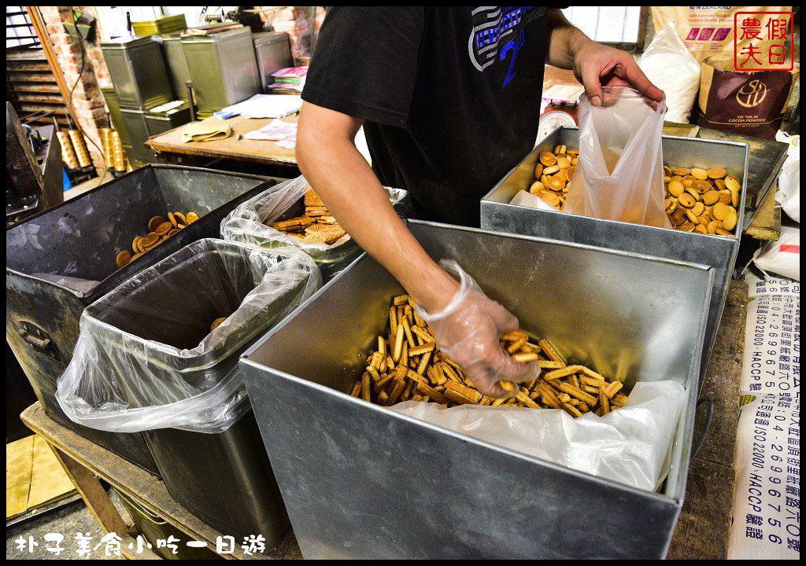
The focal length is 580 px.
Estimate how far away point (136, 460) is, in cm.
88.2
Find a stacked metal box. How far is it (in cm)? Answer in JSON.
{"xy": [141, 95], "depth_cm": 241.0}
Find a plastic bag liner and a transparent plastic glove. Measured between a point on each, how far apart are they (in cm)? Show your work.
Plastic bag liner: pixel (582, 436), depth ~ 59.9 cm
Transparent plastic glove: pixel (477, 336), depth ~ 63.5 cm
Offset in the image plane ~ 14.4 cm
Depth offset = 63.5 - 59.9 = 3.6 cm
Total distance = sqrt(offset in the image plane**2 + depth offset**2) = sqrt(14.4**2 + 3.6**2) = 14.8 cm
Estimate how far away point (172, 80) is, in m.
2.482
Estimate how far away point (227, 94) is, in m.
2.186
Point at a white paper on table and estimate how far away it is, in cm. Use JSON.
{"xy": [267, 105], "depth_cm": 215.0}
